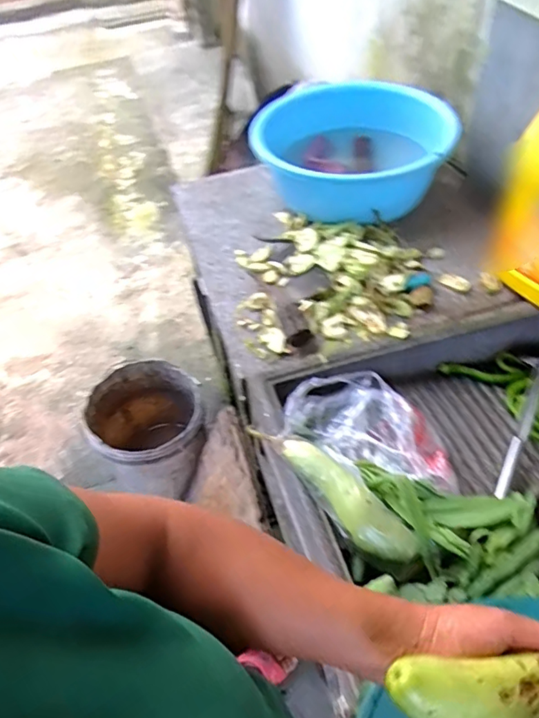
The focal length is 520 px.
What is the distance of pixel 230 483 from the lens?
111.6 cm

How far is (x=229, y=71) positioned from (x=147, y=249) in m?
0.829

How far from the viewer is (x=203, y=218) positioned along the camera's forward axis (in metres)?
1.117

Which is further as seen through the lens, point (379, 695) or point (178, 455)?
point (178, 455)

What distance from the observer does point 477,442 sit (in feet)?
2.444

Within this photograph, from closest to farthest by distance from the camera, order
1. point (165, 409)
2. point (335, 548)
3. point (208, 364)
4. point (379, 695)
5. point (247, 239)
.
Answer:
point (379, 695) < point (335, 548) < point (247, 239) < point (165, 409) < point (208, 364)

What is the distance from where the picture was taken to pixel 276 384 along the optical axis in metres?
0.751

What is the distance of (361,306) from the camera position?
86.9 cm

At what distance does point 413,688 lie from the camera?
303 millimetres

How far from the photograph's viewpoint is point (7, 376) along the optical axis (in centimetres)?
190.5

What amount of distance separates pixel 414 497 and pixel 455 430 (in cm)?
17.9

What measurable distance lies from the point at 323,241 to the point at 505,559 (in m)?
0.603

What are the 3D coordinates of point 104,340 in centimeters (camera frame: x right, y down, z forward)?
(-63.0, -7.2, 201.4)

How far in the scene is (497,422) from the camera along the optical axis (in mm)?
777

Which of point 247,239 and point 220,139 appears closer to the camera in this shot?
point 247,239

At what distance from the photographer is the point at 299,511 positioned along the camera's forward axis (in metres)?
0.631

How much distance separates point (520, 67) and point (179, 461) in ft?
3.500

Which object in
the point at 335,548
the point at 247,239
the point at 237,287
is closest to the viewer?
the point at 335,548

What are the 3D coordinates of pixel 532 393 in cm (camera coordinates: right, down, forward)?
(38.6, 5.0, 76.5)

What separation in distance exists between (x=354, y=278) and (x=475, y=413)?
0.969ft

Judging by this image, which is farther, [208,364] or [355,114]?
[208,364]

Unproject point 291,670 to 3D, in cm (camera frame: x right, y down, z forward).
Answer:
(5.0, 70.1, 115.6)

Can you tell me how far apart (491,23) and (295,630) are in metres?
1.062
